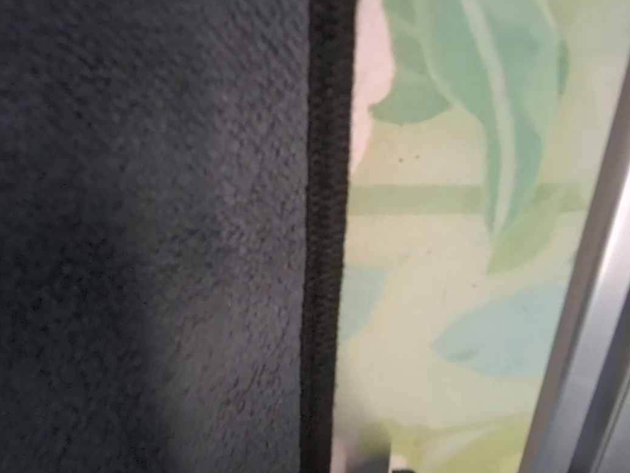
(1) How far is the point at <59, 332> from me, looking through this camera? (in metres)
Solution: 0.070 m
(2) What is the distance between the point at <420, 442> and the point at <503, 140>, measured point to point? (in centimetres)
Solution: 6.5 cm
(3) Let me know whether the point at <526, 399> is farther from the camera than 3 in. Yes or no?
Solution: yes
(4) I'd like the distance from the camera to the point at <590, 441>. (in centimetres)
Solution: 10.3 cm
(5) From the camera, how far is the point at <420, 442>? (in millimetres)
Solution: 94 mm
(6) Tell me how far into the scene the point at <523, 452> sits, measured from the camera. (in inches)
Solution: 4.0 in
